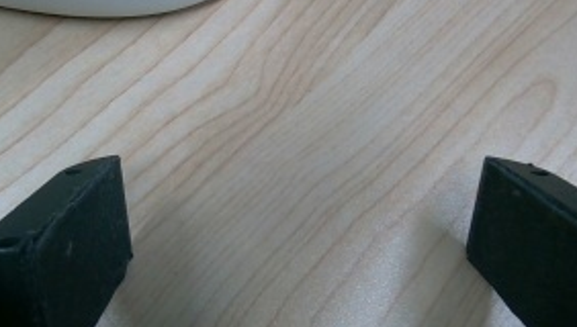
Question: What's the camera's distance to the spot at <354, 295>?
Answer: The distance between the lens and the spot at <354, 295> is 97 millimeters.

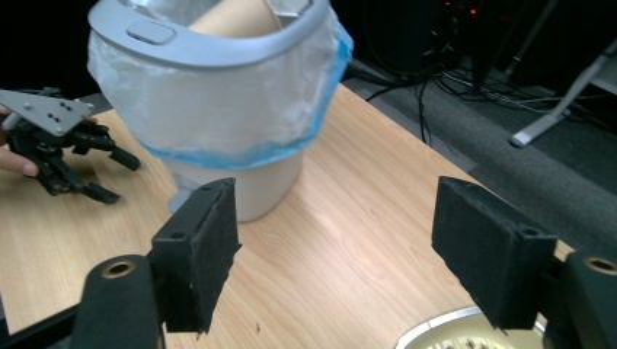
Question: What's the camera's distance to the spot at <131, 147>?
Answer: The distance between the lens and the spot at <131, 147> is 500 millimeters.

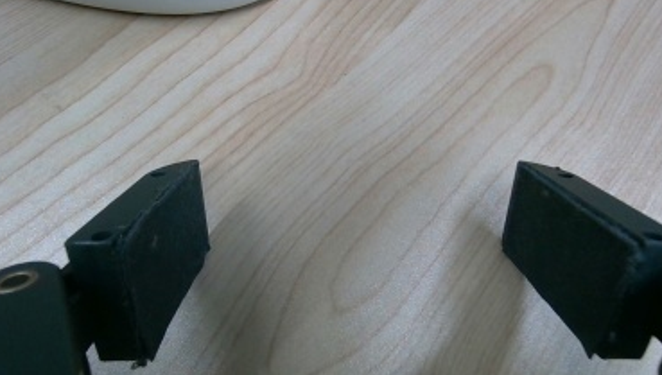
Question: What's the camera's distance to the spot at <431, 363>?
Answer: The distance between the lens and the spot at <431, 363> is 89 millimeters.

